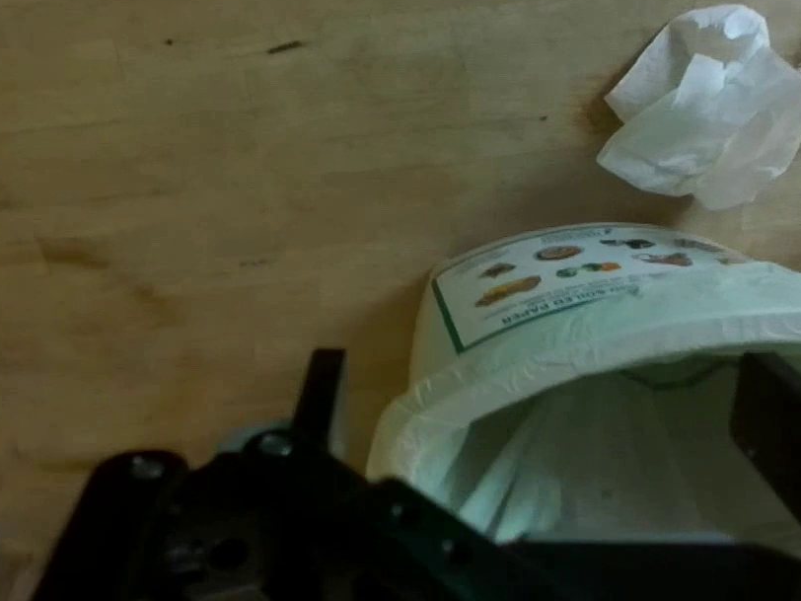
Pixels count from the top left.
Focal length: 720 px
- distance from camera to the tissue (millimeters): 417
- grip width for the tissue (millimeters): 112
